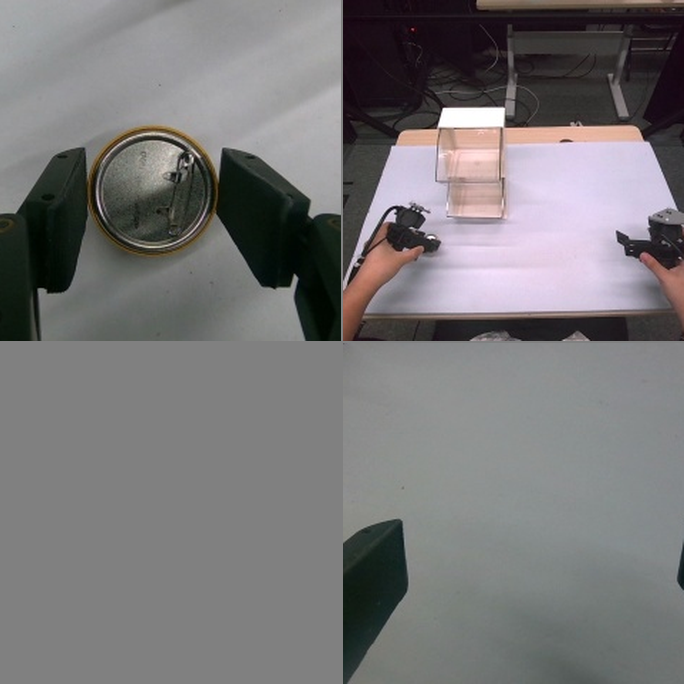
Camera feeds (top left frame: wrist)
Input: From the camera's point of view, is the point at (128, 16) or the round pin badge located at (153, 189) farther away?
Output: point at (128, 16)
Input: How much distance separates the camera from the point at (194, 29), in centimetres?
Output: 13.4
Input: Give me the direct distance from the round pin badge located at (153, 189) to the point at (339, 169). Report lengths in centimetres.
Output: 8.3
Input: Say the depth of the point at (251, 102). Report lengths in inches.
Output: 5.3
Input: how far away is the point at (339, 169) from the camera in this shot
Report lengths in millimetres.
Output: 139
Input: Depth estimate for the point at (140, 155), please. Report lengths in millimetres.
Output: 104
